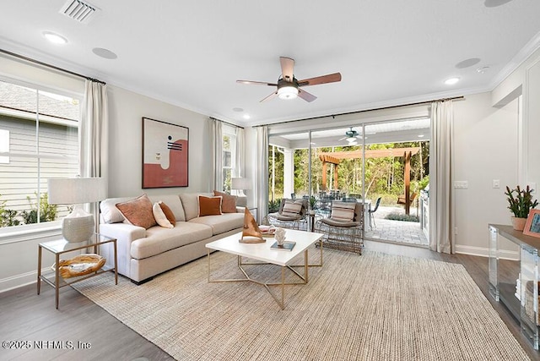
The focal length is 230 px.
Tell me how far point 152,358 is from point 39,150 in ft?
9.39

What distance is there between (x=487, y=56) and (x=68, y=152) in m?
5.39

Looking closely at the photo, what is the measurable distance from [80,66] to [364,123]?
4696 mm

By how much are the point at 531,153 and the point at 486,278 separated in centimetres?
153

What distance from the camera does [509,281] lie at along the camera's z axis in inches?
101

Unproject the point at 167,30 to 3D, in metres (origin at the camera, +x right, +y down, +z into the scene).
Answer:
(-1.01, -1.47, 2.30)

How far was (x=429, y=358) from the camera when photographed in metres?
1.58

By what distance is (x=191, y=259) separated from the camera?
3258mm

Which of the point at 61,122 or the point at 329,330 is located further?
the point at 61,122

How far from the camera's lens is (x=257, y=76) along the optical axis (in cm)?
330

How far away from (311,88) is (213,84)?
1.57 meters

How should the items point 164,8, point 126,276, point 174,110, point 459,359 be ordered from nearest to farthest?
1. point 459,359
2. point 164,8
3. point 126,276
4. point 174,110

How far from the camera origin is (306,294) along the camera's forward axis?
95.3 inches

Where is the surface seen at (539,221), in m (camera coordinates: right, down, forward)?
(2.36, 0.35, 2.04)

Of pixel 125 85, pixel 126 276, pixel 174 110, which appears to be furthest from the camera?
pixel 174 110

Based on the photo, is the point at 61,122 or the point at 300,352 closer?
the point at 300,352

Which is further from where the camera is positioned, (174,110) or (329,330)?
(174,110)

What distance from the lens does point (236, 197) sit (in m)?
5.01

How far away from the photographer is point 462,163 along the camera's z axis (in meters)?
3.85

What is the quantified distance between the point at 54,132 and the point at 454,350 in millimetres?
4648

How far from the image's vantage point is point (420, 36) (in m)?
2.36

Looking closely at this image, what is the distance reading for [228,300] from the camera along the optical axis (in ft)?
7.58

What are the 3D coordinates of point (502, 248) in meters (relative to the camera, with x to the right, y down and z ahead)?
(3.50, 1.02, 3.51)
